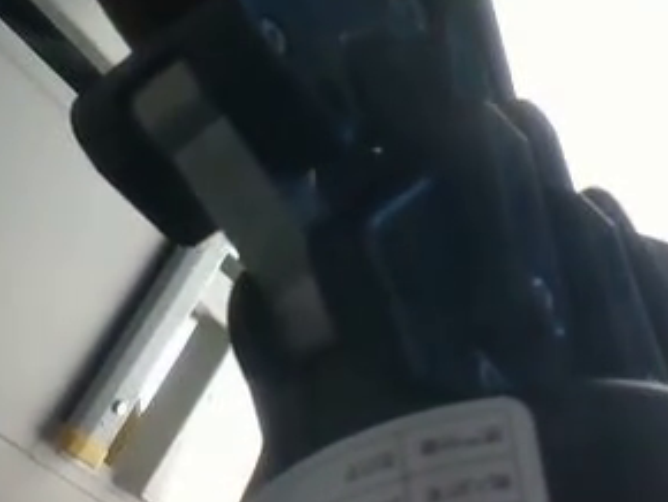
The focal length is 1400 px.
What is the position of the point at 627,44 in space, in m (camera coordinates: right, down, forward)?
(0.465, -0.328, 2.255)

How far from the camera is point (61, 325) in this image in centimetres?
196.0

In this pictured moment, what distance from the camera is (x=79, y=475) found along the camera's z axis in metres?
2.047

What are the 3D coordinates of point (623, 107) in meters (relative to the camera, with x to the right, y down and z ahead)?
(0.457, -0.230, 2.257)

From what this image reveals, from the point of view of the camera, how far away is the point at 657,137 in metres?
2.209

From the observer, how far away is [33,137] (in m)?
1.791

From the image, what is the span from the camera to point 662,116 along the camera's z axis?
2.208m

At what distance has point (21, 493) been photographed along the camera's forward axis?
6.619 ft

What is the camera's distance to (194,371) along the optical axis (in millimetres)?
2037

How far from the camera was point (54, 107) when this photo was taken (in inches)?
70.77

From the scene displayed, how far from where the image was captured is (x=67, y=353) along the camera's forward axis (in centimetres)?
198.9
